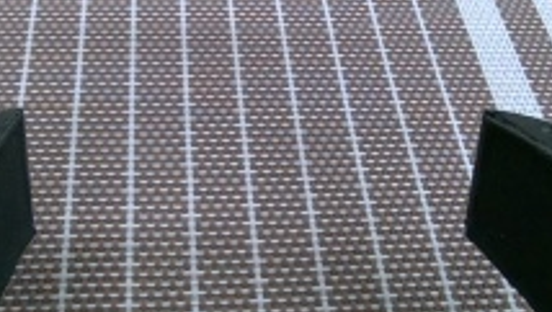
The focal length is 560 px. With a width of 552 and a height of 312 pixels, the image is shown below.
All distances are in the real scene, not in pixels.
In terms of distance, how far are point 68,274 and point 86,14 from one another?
0.067 metres

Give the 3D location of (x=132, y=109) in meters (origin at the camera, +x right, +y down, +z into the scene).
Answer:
(-0.033, -0.011, 0.127)

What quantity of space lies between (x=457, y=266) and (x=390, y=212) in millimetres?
17

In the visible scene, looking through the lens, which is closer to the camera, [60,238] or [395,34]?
[60,238]

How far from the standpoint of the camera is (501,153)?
91 millimetres

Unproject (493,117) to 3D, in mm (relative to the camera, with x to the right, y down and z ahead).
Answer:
(34, -6, 93)

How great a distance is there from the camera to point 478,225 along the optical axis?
9.9cm

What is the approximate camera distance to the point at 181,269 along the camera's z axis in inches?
4.44

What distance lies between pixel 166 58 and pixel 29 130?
1.45 inches

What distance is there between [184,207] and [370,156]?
4.4cm

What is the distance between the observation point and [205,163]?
124 millimetres

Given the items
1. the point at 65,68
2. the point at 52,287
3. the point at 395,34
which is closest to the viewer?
the point at 52,287

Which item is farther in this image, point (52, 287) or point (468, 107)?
point (468, 107)

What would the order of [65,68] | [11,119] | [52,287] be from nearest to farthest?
[11,119]
[52,287]
[65,68]

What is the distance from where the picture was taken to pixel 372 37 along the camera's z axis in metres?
0.149

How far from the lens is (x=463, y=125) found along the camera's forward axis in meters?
0.141

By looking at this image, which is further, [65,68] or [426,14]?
[426,14]

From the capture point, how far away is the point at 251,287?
0.114 m

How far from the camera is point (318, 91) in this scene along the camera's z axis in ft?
0.452

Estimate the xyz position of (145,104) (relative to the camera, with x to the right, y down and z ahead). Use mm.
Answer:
(-31, -12, 128)

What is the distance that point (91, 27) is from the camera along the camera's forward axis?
13.5 centimetres

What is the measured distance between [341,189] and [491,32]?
66mm
